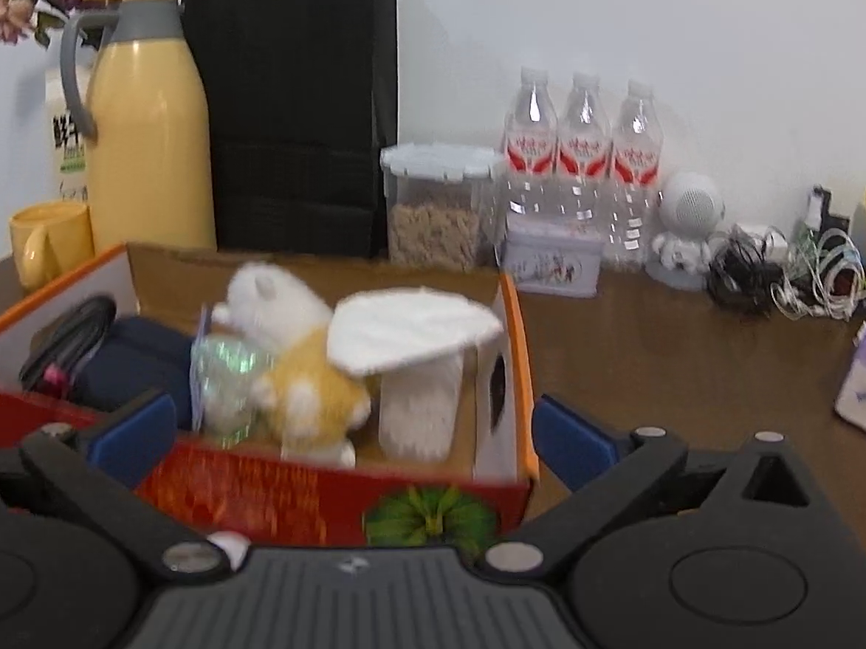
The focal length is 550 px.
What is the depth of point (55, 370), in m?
0.283
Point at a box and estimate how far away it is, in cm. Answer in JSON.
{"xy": [548, 258], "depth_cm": 53.9}
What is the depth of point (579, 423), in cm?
10.8
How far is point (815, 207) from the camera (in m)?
0.510
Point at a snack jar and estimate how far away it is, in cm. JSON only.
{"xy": [442, 188], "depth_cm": 54.9}
